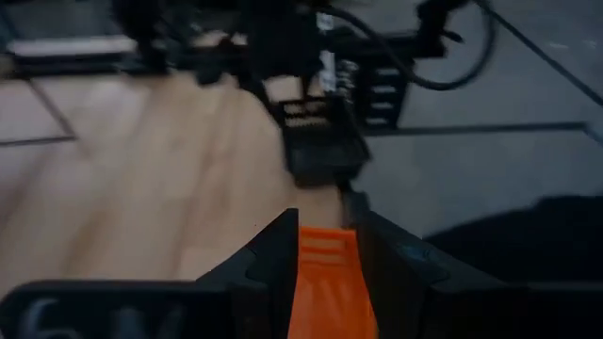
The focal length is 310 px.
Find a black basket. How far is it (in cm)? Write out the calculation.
Position in the image: (327, 155)
Edge pixels: (284, 146), (360, 134)
Apparent size = sqrt((360 - 284)^2 + (146 - 134)^2) = 77 px
Actual size: about 12.4 cm
Depth = focal length * actual size / apparent size = 310 * 12.4 / 77 = 49.9 cm
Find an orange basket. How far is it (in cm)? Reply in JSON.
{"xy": [332, 315], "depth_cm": 31.7}
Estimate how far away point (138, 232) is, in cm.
39.4
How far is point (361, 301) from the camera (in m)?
0.326
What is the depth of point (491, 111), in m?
1.961
